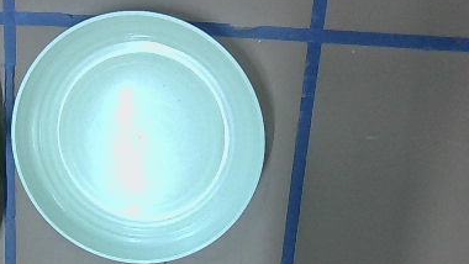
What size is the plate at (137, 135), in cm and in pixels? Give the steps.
Actual span: about 19.5 cm
Edge pixels: (47, 46), (229, 227)
Span in pixels = sqrt((229 - 47)^2 + (227 - 46)^2) = 257 px
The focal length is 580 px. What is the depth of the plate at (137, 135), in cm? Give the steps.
Distance from the camera = focal length * actual span / span in pixels = 580 * 19.5 / 257 = 44.0 cm
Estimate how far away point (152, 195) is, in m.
0.466
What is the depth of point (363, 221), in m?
0.454
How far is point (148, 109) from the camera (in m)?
0.450
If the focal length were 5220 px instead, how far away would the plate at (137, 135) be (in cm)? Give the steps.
Distance from the camera = focal length * actual span / span in pixels = 5220 * 19.5 / 257 = 396.1 cm
